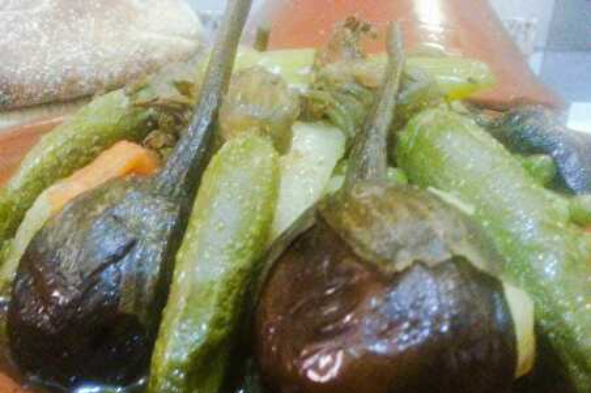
[request] Where along the depth axis is the cooked vegetable at (385, 315), counting from the camera?
(1) 0.326 m
(2) 0.190 m
[reply] 1
[request] Find out if the eggplant stem at (378, 119) is farther than 0.75 m from the camera
(1) Yes
(2) No
[reply] 2
[request] Camera-to-spot at (378, 389) range?
(1) 0.035 m
(2) 0.154 m
(3) 0.323 m
(4) 0.074 m
[reply] 3
[request] Along the viewing direction, how far away is the spot at (182, 334)?
(1) 0.719 m
(2) 2.859 m
(3) 0.361 m
(4) 1.434 m
[reply] 3
[request] distance camera the spot at (140, 195)
(1) 0.182 m
(2) 0.391 m
(3) 0.840 m
[reply] 2
[request] I need to know: is the spot at (522, 346) over 0.77 m from the camera?
(1) Yes
(2) No
[reply] 2
